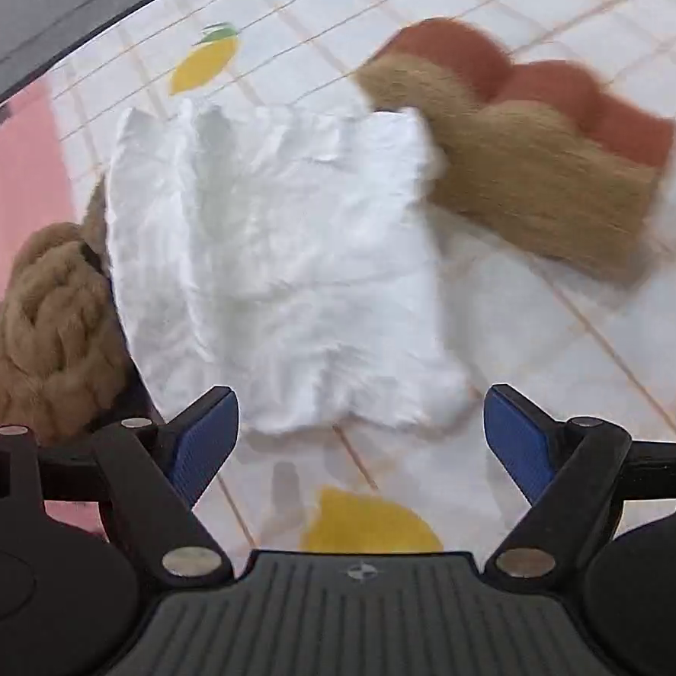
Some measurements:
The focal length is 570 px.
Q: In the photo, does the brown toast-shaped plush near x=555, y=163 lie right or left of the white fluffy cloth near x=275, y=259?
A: right
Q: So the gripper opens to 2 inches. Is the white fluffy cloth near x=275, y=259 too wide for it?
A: yes
